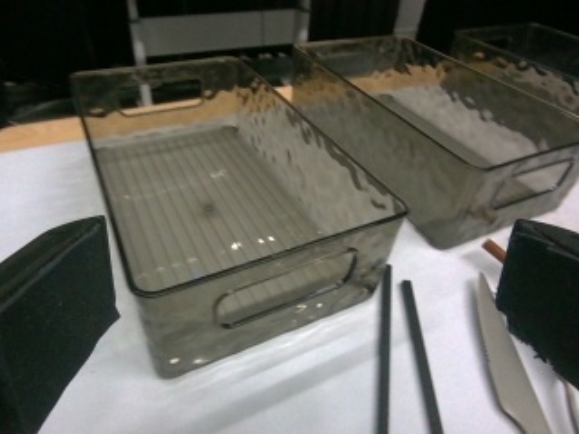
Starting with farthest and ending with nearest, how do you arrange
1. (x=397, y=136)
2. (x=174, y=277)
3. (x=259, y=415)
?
(x=397, y=136) → (x=174, y=277) → (x=259, y=415)

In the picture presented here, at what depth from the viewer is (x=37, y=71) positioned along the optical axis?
4.860 feet

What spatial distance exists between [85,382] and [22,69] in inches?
67.84

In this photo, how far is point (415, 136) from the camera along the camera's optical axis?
301 mm

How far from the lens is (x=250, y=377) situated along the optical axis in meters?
0.220

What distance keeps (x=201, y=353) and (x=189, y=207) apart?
143 millimetres

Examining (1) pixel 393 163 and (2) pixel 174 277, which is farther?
(1) pixel 393 163

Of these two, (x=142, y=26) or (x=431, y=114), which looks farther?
(x=142, y=26)

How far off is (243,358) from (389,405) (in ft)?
0.278

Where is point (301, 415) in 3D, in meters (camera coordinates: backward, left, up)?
(-0.207, -0.006, -0.105)

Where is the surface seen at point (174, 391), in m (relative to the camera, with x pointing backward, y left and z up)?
(-0.209, 0.062, -0.095)

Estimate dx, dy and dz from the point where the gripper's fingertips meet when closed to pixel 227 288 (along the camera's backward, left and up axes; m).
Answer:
(-0.070, 0.033, -0.026)

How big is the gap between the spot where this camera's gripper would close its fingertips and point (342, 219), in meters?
0.179

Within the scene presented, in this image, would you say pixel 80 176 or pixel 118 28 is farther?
pixel 118 28

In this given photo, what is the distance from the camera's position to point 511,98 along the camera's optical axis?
38.9 cm

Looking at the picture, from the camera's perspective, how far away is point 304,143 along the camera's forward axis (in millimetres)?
310

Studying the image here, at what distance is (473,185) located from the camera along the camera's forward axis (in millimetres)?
273

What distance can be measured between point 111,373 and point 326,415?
0.394 feet

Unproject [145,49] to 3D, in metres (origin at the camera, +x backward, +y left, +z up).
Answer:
(-1.528, 0.573, 0.666)

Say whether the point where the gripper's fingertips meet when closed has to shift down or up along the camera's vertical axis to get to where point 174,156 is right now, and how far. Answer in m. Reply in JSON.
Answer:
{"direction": "up", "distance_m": 0.067}

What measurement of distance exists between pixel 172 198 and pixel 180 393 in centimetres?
16.9

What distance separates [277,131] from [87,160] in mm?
183

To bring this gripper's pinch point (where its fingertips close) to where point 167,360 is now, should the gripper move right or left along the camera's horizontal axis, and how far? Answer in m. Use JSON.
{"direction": "left", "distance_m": 0.067}

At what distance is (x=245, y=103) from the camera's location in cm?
39.3

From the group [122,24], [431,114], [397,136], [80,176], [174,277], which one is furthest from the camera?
[122,24]

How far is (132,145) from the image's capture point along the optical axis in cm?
38.4

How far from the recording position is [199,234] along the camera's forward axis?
300 mm
